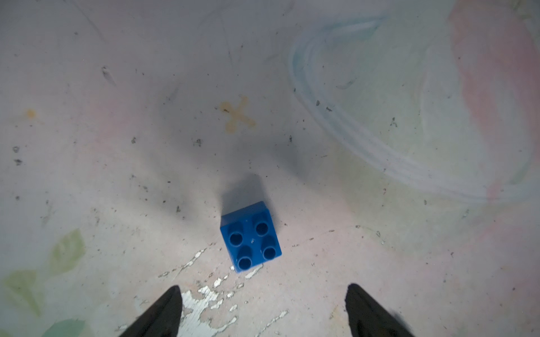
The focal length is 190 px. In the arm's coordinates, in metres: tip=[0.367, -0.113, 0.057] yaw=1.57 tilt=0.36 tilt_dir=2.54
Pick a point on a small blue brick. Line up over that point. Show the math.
Small blue brick: at (250, 236)
Spot straight below the gripper: (255, 257)
Gap right in the image ≈ -0.002 m
Gap up in the image ≈ 0.012 m
Image right, in the arm's axes = (cos(yaw), sin(yaw)) = (cos(1.57), sin(1.57)) = (0.001, 1.000)
Image up, in the arm's axes = (-sin(yaw), cos(yaw)) = (-1.000, 0.001)
Move = gap right × image right + gap up × image up = -0.002 × (0.001, 1.000) + 0.012 × (-1.000, 0.001) = (-0.012, -0.002) m
Goal = tip + move = (0.367, -0.113) + (-0.012, -0.002) = (0.355, -0.115) m
Length of the move = √((-0.012)² + (-0.002)²) = 0.012 m
Already lined up (within 0.02 m)? 0.012 < 0.02, so yes
